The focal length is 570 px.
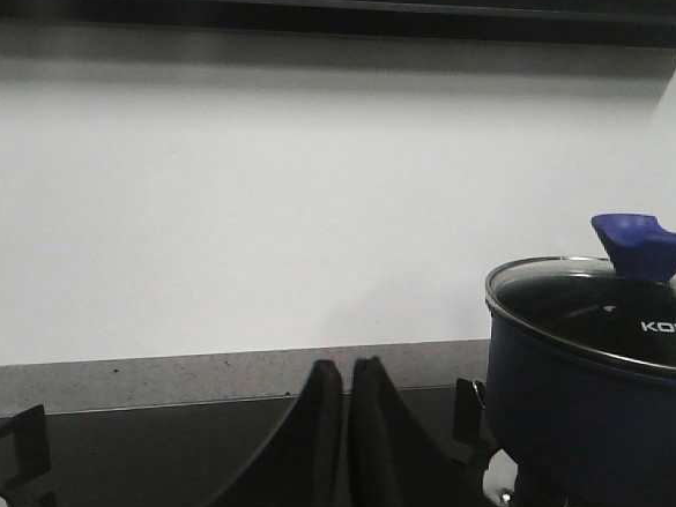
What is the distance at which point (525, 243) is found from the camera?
0.599 metres

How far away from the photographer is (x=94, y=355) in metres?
0.563

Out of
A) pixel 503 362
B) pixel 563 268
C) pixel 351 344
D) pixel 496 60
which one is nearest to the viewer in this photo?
pixel 503 362

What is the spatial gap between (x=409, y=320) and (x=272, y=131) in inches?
9.66

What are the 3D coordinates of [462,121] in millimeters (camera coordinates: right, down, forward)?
(122, -128, 551)

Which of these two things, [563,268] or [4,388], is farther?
[4,388]

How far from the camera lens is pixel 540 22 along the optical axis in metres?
0.469

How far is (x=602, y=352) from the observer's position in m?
0.265

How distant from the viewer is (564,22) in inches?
18.59

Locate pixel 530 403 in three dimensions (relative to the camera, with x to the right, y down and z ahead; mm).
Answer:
(103, 80, 307)

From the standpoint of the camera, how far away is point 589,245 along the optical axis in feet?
2.004

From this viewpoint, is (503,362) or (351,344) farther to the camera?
(351,344)

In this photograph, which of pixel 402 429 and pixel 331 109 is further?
pixel 331 109

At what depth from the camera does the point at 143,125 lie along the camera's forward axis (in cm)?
50.2

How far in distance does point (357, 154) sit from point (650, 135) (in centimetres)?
30.7

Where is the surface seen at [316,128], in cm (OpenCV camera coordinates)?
(-2.0, -11.6, 52.9)

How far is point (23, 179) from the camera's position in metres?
0.500

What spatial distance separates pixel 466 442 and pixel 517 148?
29.6 cm

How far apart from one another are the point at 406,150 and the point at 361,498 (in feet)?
1.618

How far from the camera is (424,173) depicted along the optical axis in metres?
0.560

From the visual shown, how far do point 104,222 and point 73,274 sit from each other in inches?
2.29

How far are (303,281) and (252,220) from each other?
0.268 feet

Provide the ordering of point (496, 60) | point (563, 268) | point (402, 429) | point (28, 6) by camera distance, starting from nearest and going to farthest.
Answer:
point (402, 429) → point (563, 268) → point (28, 6) → point (496, 60)
